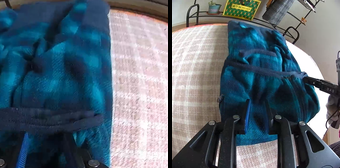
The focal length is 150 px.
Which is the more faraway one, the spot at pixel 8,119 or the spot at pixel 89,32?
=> spot at pixel 89,32
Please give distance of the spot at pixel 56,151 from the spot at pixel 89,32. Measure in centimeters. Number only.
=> 19.2
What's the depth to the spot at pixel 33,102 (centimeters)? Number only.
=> 15.7
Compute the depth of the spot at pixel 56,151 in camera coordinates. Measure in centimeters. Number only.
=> 12.1
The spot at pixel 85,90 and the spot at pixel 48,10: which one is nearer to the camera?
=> spot at pixel 85,90
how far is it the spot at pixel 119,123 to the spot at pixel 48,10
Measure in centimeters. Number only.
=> 32.6
